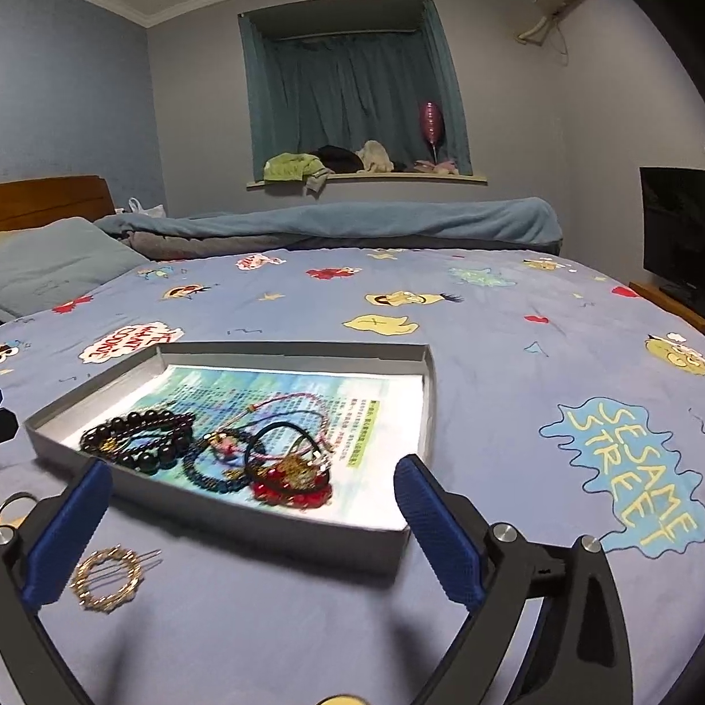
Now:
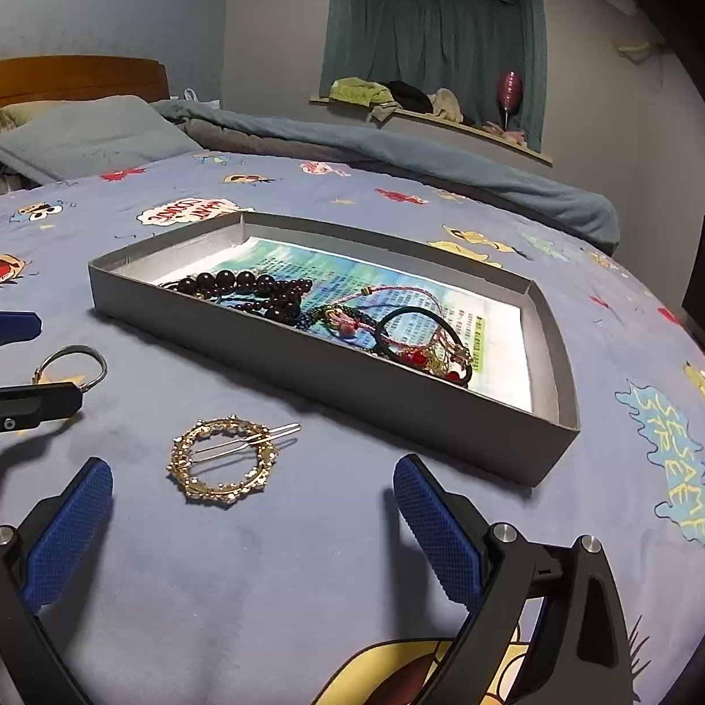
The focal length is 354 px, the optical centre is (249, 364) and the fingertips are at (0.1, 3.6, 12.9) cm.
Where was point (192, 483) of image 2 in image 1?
[85, 596]
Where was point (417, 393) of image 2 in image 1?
[258, 522]
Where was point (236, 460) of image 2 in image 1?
[118, 578]
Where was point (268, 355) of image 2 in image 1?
[148, 498]
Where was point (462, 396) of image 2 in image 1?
[294, 522]
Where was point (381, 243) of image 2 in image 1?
[279, 351]
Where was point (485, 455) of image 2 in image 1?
[332, 556]
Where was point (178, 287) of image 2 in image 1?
[95, 434]
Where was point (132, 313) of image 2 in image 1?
[59, 463]
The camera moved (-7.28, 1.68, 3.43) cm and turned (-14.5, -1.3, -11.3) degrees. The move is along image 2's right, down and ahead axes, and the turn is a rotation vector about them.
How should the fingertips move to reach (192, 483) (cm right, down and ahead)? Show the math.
Match in image 1: (85, 596)
Lens distortion: too large to triangulate
Estimated depth: about 11.9 cm
Right of the camera: about -2.0 cm
Down from the camera: about 4.2 cm
Offset = (right, down, depth) - fingertips = (-2.0, 4.2, 11.9) - (0.1, 3.6, 12.9) = (-2.1, 0.6, -1.0) cm
Between the fingers? maybe
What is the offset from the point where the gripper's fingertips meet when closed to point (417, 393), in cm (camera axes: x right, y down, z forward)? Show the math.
Match in image 1: (258, 522)
Lens distortion: too large to triangulate
Estimated depth: about 12.3 cm
Right of the camera: about 6.4 cm
Down from the camera: about 1.1 cm
Offset = (right, down, depth) - fingertips = (6.4, 1.1, 12.3) - (0.1, 3.6, 12.9) = (6.3, -2.5, -0.6) cm
Between the fingers? no
